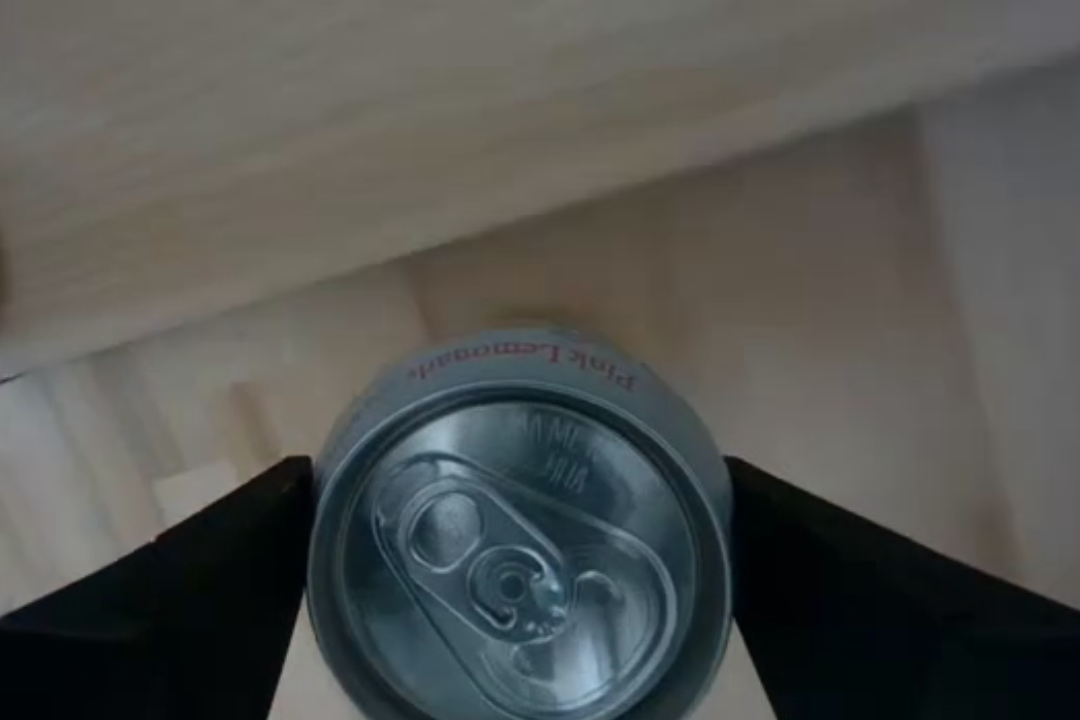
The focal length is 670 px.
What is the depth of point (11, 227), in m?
0.182
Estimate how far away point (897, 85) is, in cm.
11.7
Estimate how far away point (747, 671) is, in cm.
20.4
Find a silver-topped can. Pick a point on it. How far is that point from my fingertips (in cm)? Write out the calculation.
Where the fingertips would meet: at (513, 495), depth ≈ 11.0 cm
Silver-topped can: at (522, 574), depth ≈ 8.3 cm
Ahead = object depth − fingertip depth = 8.3 − 11.0 = -2.7 cm
Right of the fingertips ≈ -0.1 cm
Down from the fingertips ≈ 0.5 cm
Total distance = √(ahead² + right² + down²) = √((-2.7)² + (-0.1)² + 0.5²) = 2.7 cm
